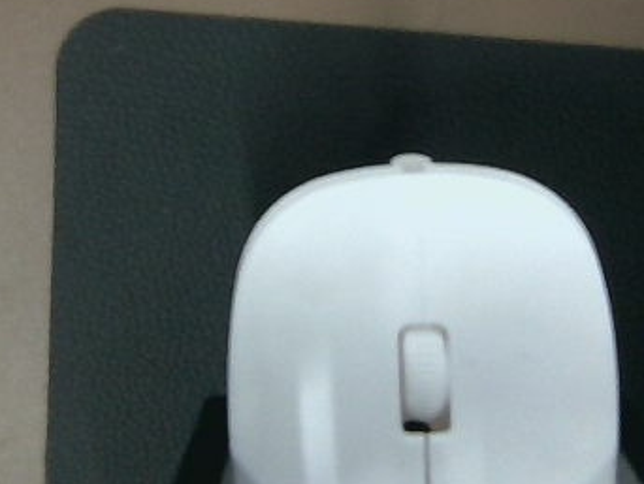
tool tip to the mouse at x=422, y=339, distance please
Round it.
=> 4 centimetres
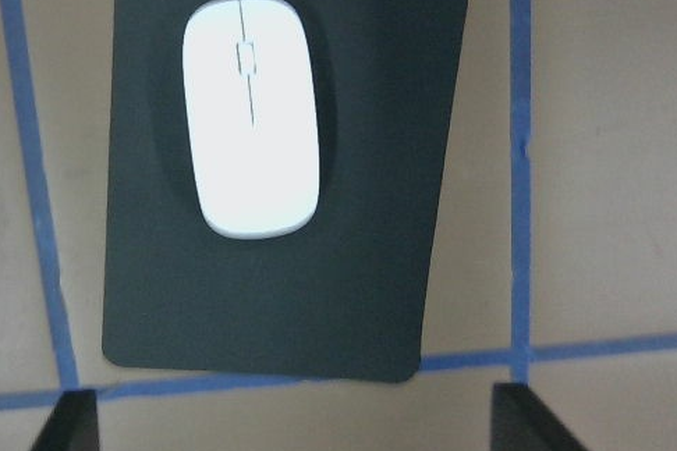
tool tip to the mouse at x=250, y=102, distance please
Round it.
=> 18 centimetres
